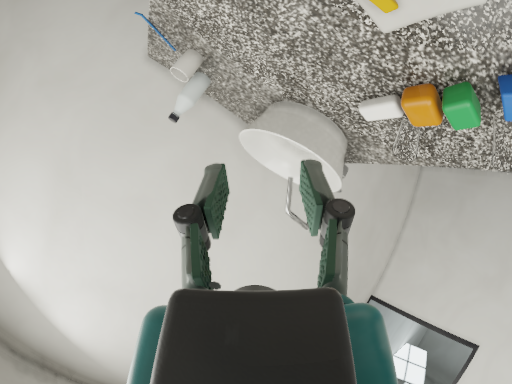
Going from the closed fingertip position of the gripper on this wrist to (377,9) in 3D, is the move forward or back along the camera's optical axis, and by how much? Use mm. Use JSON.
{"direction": "forward", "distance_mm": 29}

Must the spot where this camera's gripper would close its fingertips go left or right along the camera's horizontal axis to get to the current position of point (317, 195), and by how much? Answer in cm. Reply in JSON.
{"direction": "right", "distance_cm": 2.6}

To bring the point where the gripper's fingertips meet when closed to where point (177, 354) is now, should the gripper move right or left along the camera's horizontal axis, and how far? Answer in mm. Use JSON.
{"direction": "left", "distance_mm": 17}

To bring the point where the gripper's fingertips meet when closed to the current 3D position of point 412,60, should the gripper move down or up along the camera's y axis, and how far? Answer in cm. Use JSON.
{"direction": "up", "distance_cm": 21.5}

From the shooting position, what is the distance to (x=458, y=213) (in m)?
1.20

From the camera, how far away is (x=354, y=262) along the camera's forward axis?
1328 mm

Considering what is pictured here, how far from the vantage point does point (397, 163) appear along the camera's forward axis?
0.56 metres

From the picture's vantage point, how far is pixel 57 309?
594mm

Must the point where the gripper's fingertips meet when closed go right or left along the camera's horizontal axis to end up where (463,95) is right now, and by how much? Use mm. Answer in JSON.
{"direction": "right", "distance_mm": 309}

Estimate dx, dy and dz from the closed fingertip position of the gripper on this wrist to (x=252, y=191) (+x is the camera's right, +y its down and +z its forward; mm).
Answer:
(-20, 0, 810)

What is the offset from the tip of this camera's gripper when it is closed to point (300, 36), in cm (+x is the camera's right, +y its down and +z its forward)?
(8.1, -29.7, 21.1)

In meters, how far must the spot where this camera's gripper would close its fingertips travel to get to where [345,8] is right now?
0.33

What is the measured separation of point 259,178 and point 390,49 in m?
0.74

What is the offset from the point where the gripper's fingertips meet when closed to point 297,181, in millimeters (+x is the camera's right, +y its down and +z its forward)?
(156, -39, 710)

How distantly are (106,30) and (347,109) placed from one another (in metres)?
0.95

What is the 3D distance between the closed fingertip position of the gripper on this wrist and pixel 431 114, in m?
0.35

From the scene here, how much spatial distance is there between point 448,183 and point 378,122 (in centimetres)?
160.7

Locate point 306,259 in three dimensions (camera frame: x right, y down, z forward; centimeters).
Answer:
(27.0, 36.1, 112.8)

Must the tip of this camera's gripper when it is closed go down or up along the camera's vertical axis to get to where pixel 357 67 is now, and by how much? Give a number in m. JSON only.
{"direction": "up", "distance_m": 0.236}

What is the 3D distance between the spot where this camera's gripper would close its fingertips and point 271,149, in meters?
0.72
